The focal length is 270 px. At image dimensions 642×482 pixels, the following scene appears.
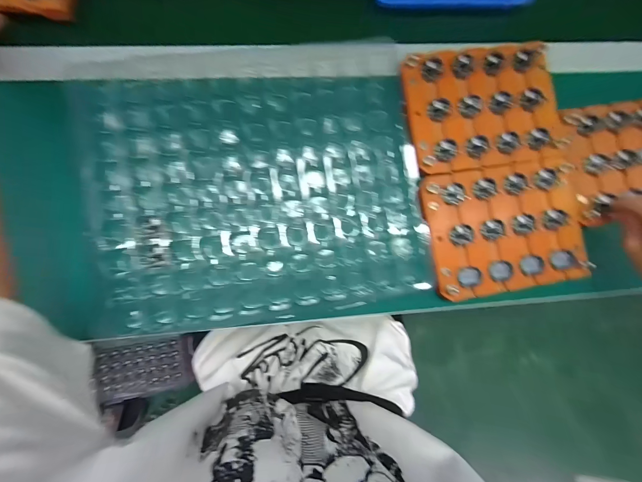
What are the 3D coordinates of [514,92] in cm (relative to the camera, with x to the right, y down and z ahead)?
(23.7, -18.1, 33.7)

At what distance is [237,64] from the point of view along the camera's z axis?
12.42 inches

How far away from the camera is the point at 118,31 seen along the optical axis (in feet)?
1.364

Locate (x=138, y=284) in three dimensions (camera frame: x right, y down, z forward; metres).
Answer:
(-0.201, 0.048, 0.302)

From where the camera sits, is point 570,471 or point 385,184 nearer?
point 385,184

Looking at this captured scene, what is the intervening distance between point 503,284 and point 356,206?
198 millimetres

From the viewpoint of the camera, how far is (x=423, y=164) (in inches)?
12.81

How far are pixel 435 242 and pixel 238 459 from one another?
0.286 metres

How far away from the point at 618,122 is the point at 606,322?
109.3cm

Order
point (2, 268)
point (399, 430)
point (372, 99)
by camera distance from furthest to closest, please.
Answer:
point (372, 99), point (399, 430), point (2, 268)

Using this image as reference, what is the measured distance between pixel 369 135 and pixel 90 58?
332 mm

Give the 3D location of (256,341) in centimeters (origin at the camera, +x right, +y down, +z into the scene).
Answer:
(-10.2, 15.7, 43.2)

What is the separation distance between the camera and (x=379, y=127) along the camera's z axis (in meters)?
0.341

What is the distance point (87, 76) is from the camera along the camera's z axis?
307mm

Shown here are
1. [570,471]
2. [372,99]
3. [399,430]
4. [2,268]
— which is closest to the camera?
[2,268]

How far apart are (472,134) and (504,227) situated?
0.389ft

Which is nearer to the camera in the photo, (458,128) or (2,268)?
(2,268)

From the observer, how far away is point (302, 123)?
1.085 feet

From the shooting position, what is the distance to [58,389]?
0.211m

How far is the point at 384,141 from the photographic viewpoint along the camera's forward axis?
34.0 cm

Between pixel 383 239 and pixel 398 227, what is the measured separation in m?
0.024

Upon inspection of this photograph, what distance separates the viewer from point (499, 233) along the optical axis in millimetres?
327
